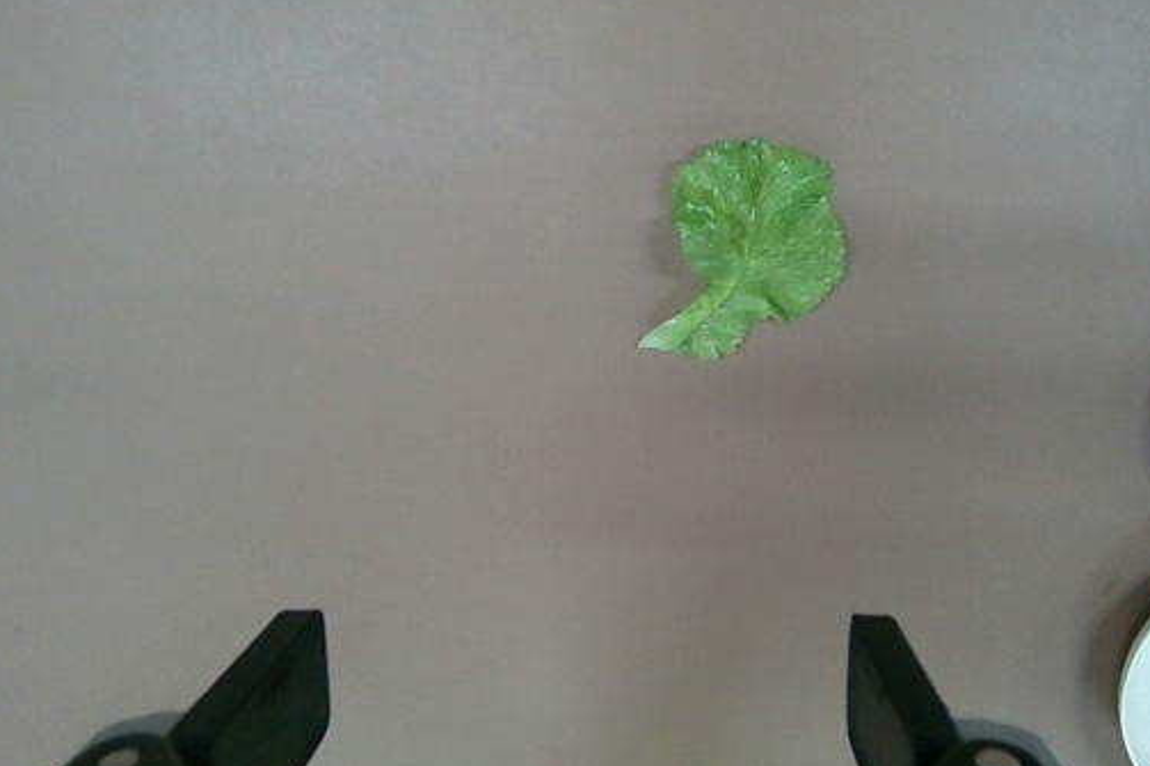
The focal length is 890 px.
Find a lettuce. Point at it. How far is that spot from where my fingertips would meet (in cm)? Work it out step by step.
Where the fingertips would meet: pixel (587, 665), depth ≈ 16.4 cm
Lettuce: pixel (760, 229), depth ≈ 59.8 cm
Ahead = object depth − fingertip depth = 59.8 − 16.4 = 43.4 cm
Right of the fingertips ≈ 8.9 cm
Down from the fingertips ≈ -13.0 cm
Total distance = √(ahead² + right² + down²) = √(43.4² + 8.9² + (-13.0)²) = 46.2 cm
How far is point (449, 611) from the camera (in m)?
0.67
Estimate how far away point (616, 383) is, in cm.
63.0
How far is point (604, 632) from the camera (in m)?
0.67
